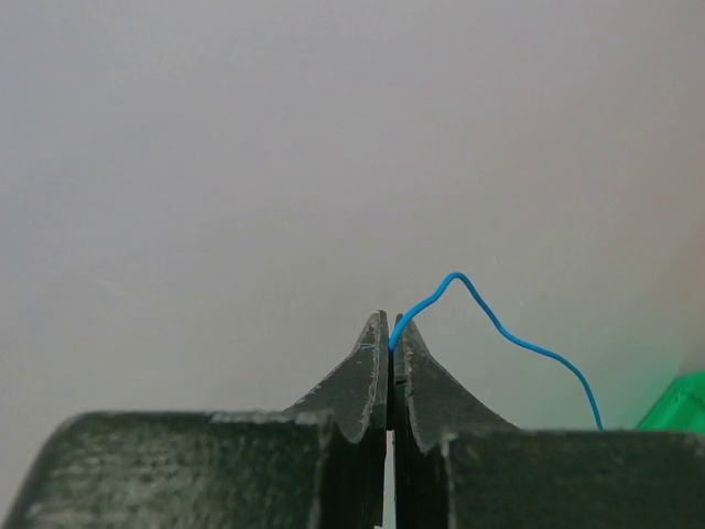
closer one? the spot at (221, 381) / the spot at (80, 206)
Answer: the spot at (80, 206)
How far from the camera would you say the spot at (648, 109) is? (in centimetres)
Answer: about 31.8 centimeters
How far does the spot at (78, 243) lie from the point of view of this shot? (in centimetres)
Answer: about 18.2 centimeters
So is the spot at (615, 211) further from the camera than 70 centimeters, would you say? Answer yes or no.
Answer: no
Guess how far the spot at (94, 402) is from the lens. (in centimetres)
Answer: about 20.1 centimeters
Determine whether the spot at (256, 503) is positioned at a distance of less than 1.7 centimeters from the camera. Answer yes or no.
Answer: no
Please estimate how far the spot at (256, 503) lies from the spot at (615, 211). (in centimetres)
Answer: about 36.8 centimeters
